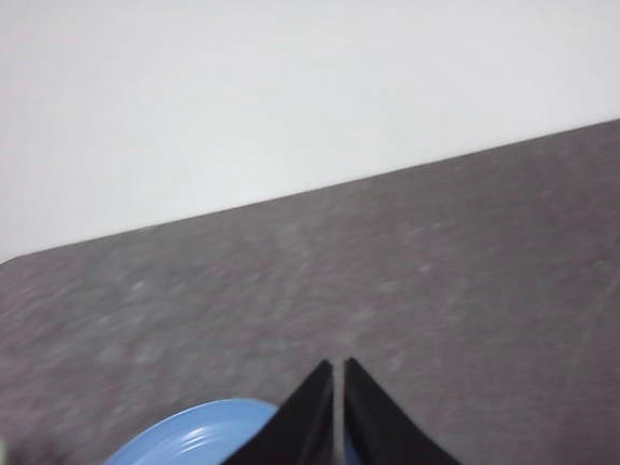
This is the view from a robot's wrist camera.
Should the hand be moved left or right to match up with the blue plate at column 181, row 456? Going by the photo, left.
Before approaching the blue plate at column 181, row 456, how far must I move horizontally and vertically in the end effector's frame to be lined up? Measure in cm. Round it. The gripper should go 12 cm to the left and 22 cm down.
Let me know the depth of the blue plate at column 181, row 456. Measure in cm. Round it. Roughly 39 cm.
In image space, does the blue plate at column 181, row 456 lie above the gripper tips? No.
